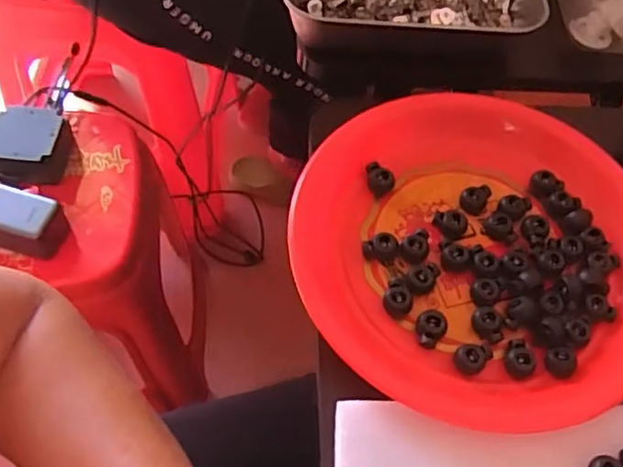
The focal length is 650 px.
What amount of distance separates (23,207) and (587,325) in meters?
0.582

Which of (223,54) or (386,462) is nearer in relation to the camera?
(386,462)

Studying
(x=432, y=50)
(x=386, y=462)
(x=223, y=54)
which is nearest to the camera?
(x=386, y=462)

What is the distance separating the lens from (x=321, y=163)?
1.341 ft

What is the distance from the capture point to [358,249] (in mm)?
402

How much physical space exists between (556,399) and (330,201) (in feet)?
0.576

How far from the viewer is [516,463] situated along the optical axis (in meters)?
0.322

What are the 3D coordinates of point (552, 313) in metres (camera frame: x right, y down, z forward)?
(0.142, 0.047, 0.370)

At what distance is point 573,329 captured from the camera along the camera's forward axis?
14.56 inches

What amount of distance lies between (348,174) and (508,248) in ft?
0.370

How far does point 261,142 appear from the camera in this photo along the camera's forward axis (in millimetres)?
1292

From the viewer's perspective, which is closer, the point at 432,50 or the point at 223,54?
the point at 432,50

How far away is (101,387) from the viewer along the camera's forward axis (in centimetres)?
33.4

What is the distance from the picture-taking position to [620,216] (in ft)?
1.348

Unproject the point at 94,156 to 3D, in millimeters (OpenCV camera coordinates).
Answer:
(-266, -94, 815)

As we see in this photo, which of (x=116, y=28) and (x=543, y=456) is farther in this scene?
(x=116, y=28)

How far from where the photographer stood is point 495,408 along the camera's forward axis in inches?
13.46

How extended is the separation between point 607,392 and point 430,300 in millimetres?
111

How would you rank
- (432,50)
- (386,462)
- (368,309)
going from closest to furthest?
(386,462), (368,309), (432,50)

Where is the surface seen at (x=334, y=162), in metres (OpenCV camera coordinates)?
(0.016, -0.045, 0.416)

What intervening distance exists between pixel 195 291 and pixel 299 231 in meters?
0.901

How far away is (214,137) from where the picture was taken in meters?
1.290

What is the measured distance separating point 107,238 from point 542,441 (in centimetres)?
56.8
